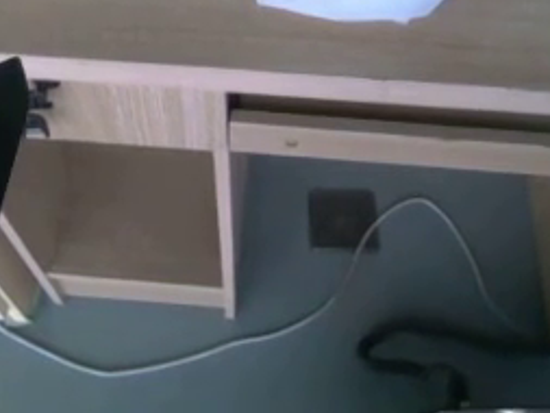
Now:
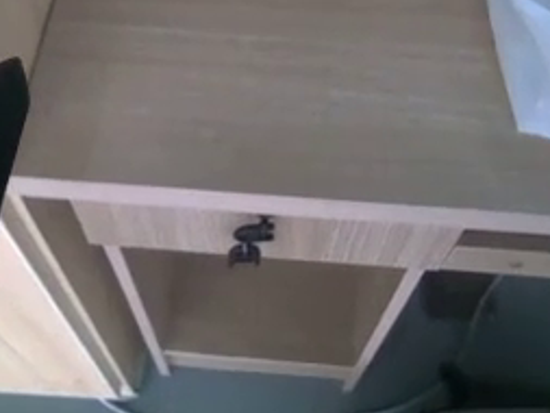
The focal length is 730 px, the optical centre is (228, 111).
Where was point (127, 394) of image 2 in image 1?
[17, 319]
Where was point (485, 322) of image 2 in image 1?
[365, 255]
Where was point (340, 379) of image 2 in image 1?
[221, 306]
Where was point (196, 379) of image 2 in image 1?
[89, 307]
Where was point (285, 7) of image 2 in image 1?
out of view
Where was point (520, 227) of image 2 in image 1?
[255, 84]
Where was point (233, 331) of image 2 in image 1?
[116, 256]
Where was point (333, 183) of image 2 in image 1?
[89, 46]
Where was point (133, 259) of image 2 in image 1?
out of view
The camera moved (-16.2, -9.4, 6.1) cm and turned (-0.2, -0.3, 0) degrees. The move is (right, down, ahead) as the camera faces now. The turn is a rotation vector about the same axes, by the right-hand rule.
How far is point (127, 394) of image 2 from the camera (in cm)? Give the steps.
In image 1: (17, 319)
Lens distortion: small
Corrected for the turn = (17, 319) rotated by (0.2, 0.3, 0) degrees = (21, 316)
Parallax in x = 21 - 127 = -106 px
Pixels from centre = 21 - 228 = -207 px
Depth = (focal length * move right - pixels from centre * move ahead) / parallax = (730 * (-16.2) - (-207) * 6.1) / (-106) = (-11826 - (-1262.7)) / (-106) = -10563.3 / (-106) = 99.7 cm
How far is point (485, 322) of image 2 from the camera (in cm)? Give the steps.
In image 1: (365, 255)
Lens distortion: small
Corrected for the turn = (365, 255) rotated by (0.2, 0.3, 0) degrees = (369, 252)
Parallax in x = 369 - 485 = -116 px
Pixels from centre = 369 - 228 = 141 px
Depth = (focal length * move right - pixels from centre * move ahead) / parallax = (730 * (-16.2) - 141 * 6.1) / (-116) = (-11826 - 860.1) / (-116) = -12686.1 / (-116) = 109.4 cm
